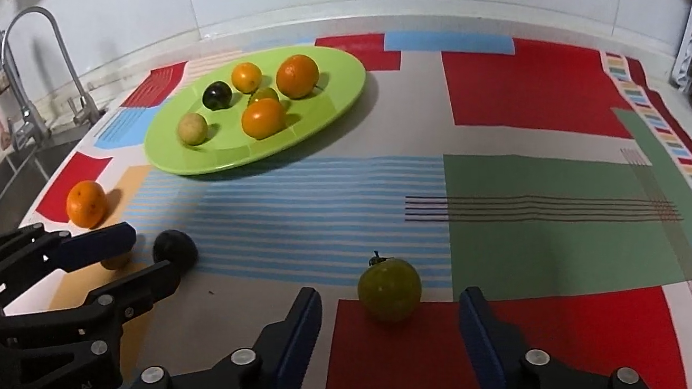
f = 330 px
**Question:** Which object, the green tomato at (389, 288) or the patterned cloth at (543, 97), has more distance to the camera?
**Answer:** Of the pair the green tomato at (389, 288) and the patterned cloth at (543, 97), the one farther out is the patterned cloth.

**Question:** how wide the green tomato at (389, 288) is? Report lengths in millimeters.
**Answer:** The width across the green tomato at (389, 288) works out to 27 millimeters.

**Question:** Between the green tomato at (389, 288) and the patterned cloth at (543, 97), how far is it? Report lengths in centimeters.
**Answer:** As the crow flies, the patterned cloth at (543, 97) to the green tomato at (389, 288) is 24.7 centimeters.

